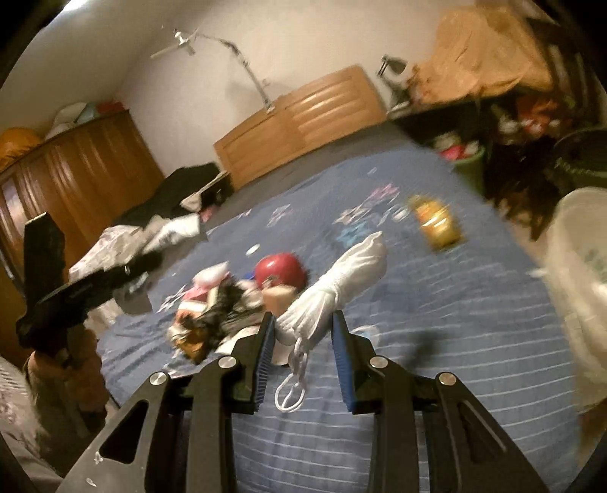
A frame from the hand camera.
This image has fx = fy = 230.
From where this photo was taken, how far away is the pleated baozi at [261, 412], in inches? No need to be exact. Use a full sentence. I can't answer that: there isn't a pleated baozi in the photo.
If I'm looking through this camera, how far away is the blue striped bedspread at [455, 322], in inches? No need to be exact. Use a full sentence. The camera's distance to the blue striped bedspread at [455, 322] comes out to 7 in.
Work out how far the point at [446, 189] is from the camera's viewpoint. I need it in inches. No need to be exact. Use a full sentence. The depth of the point at [446, 189] is 16 in.
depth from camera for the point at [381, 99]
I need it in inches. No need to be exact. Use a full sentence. From the lens, the point at [381, 99] is about 65 in away.
